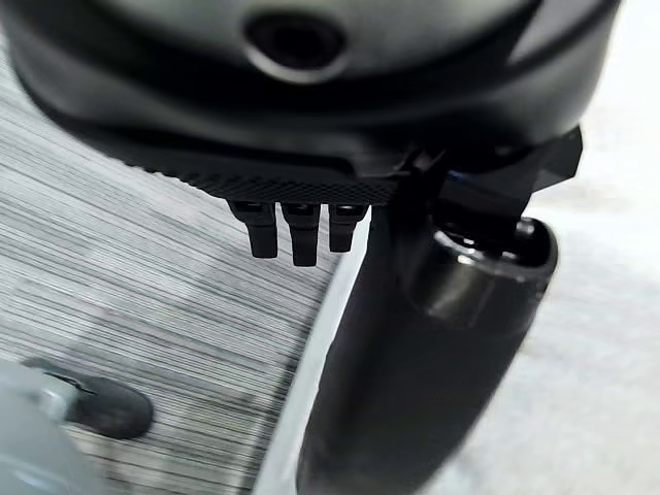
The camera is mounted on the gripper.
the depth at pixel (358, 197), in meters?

0.080 meters

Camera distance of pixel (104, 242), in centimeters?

50.5 centimeters

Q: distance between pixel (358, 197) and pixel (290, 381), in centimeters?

56.2 centimeters

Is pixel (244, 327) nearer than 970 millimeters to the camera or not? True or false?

true

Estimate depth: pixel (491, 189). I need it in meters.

0.068 meters

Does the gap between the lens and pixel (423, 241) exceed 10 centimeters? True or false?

false

